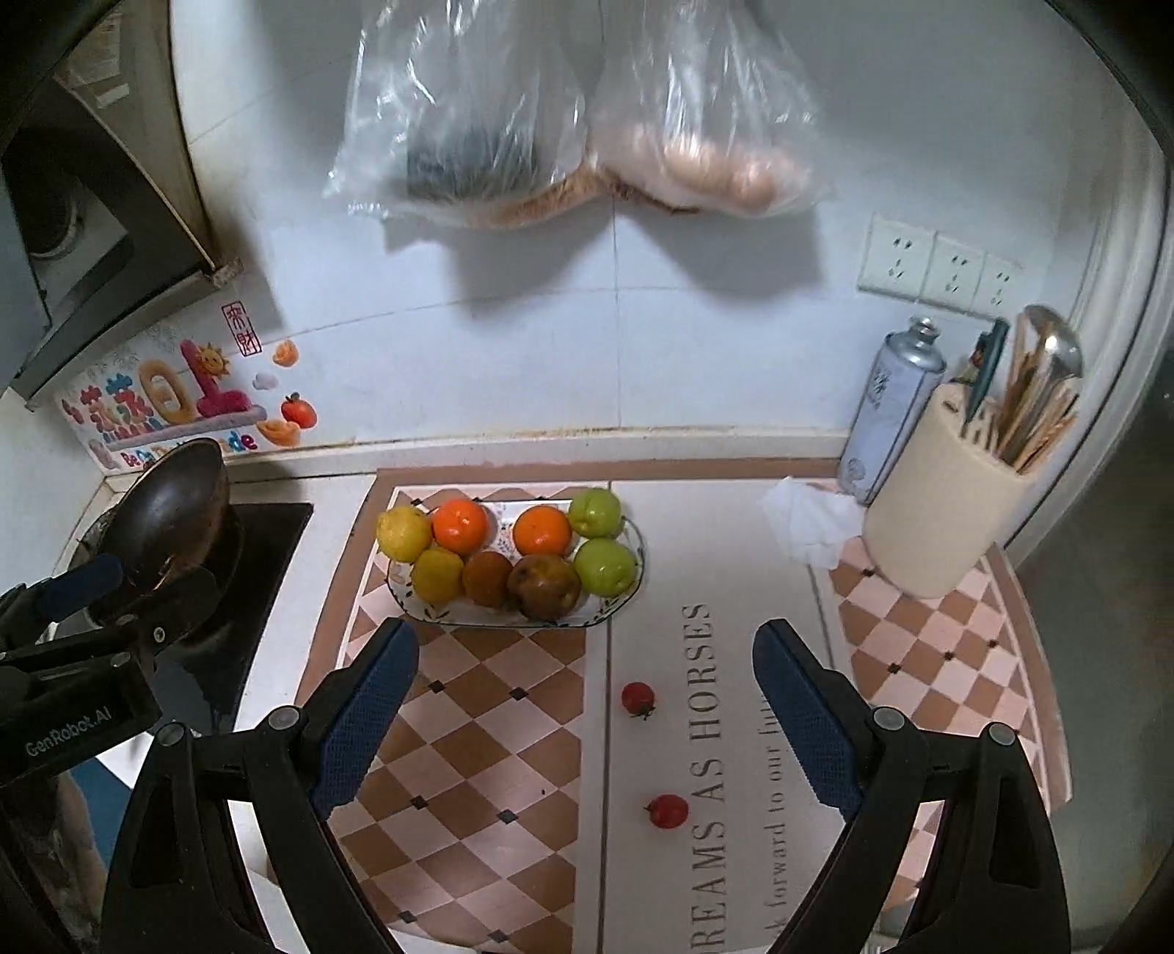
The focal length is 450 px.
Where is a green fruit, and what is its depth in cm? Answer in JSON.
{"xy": [596, 511], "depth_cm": 44.6}
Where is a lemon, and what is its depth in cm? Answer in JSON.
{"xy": [401, 528], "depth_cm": 44.0}
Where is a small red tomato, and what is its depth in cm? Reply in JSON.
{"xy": [666, 809], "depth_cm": 29.5}
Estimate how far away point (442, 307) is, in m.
0.436
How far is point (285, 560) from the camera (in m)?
0.509
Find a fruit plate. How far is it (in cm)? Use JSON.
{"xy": [462, 610], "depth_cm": 44.5}
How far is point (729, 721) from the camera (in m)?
0.362
